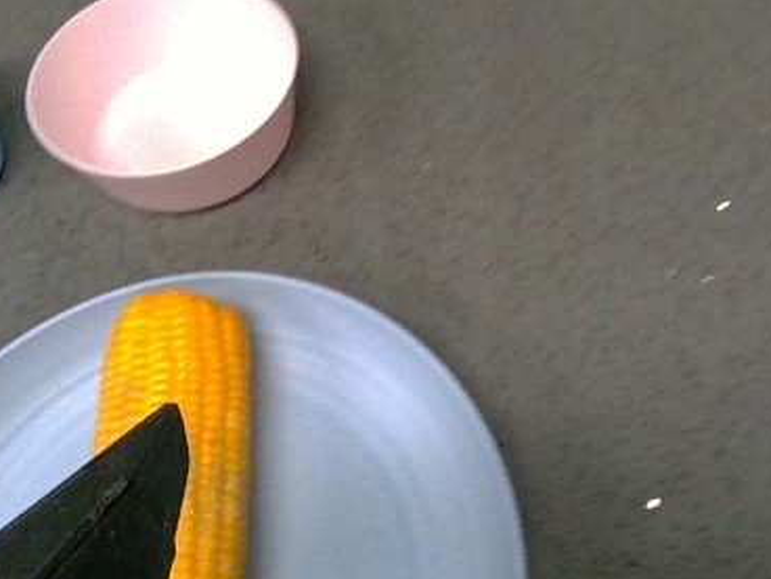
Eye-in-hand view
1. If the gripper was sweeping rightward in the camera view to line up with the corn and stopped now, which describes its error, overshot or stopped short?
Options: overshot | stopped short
overshot
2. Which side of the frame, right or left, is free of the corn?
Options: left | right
right
